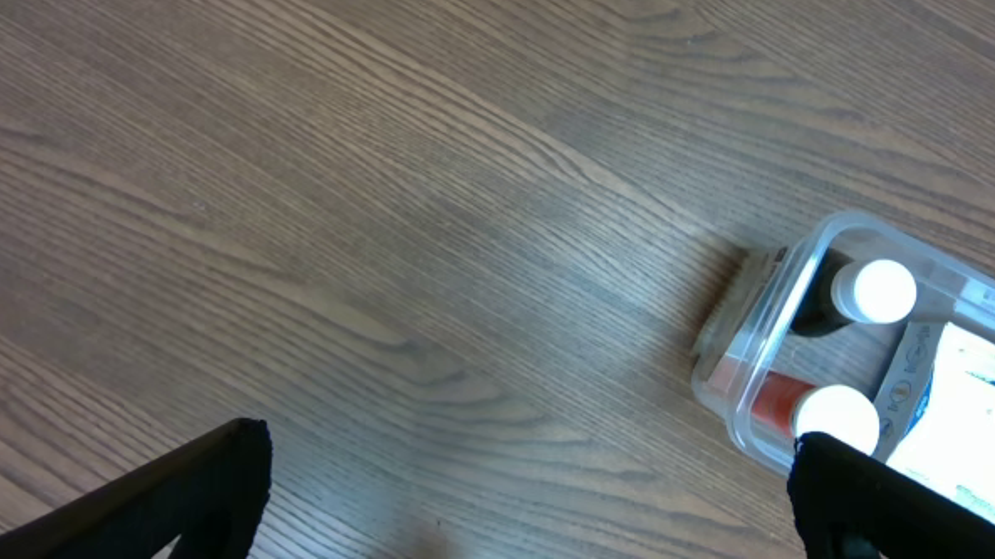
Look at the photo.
how far in front of the tool tip is the container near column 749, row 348, along the approach
(A) 28.2 centimeters (B) 16.0 centimeters (C) 50.0 centimeters
(B)
Where's the container relative to the claw, left or right?
(A) left (B) right
(B)
